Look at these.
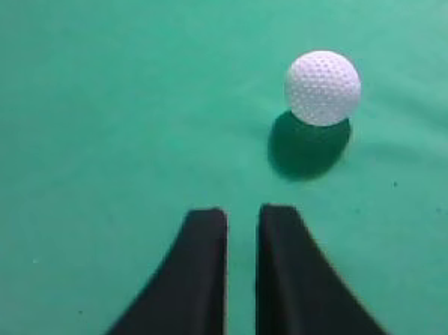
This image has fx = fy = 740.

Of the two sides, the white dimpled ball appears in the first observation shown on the right.
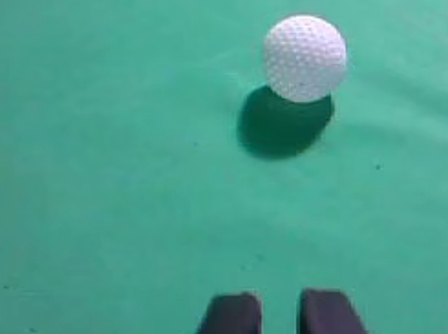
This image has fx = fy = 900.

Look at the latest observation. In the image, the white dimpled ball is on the right.
